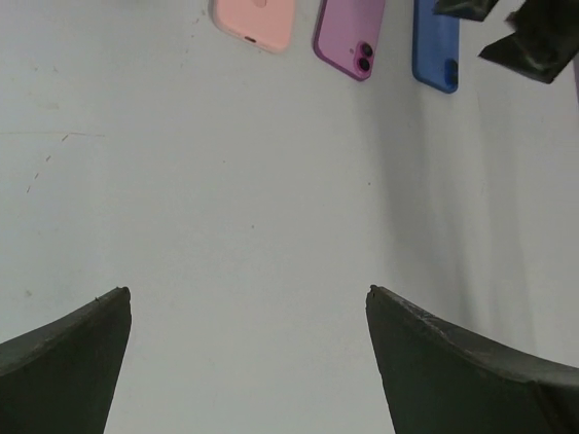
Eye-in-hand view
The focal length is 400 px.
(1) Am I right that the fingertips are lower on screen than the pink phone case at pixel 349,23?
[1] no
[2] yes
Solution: 2
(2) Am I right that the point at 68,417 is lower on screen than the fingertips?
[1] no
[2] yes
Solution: 2
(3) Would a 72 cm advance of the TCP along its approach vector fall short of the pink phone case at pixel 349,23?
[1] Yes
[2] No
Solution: 2
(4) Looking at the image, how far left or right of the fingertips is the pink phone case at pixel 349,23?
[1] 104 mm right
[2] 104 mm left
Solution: 1
